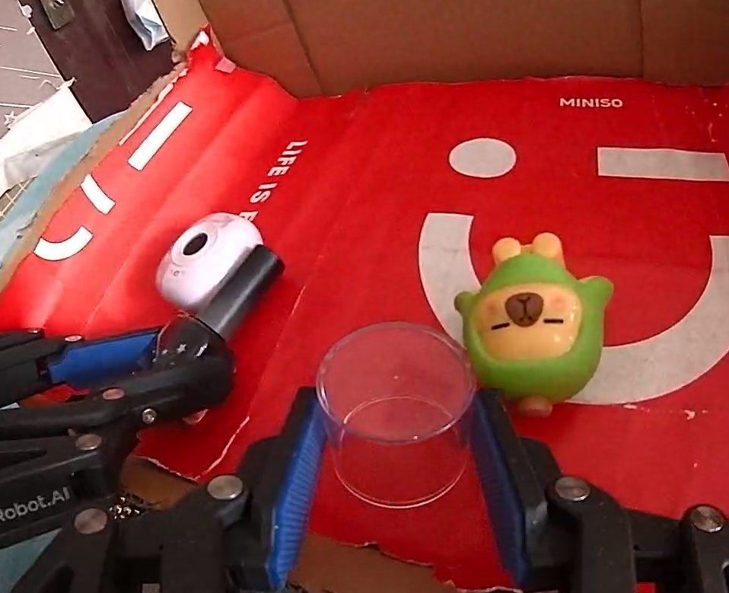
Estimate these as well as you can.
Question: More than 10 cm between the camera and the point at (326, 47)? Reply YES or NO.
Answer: YES

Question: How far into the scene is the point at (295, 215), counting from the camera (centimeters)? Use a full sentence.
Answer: Seen from the camera, the point at (295, 215) lies at a depth of 22.8 cm.

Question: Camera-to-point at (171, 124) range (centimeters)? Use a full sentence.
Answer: The point at (171, 124) is at a depth of 27.5 cm.

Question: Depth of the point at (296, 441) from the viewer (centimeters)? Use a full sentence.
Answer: From the lens, the point at (296, 441) is about 9.6 cm away.

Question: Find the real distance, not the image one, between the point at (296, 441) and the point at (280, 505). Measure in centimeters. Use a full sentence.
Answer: The vector from the point at (296, 441) to the point at (280, 505) has a length of 2.0 cm.

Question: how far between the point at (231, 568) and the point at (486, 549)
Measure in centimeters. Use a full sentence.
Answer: The actual distance between the point at (231, 568) and the point at (486, 549) is close to 7.6 cm.

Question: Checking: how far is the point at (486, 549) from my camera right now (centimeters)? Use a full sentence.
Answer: The camera's distance to the point at (486, 549) comes out to 11.1 cm.

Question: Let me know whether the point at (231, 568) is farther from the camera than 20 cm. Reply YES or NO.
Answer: NO

